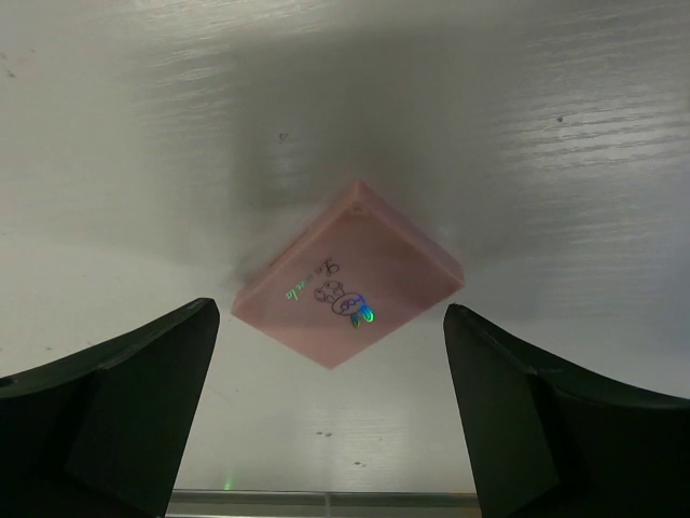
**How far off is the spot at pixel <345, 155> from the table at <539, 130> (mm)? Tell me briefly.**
Around 56 mm, point to point.

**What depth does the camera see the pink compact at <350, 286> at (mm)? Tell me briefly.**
151 mm, roughly.

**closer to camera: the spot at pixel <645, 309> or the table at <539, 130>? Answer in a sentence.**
The table at <539, 130> is closer.

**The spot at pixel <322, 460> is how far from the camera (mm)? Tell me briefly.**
Depth: 264 mm.

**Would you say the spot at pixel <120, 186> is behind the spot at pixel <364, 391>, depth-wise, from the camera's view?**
No.

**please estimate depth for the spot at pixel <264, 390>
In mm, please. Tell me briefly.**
Maybe 215 mm.

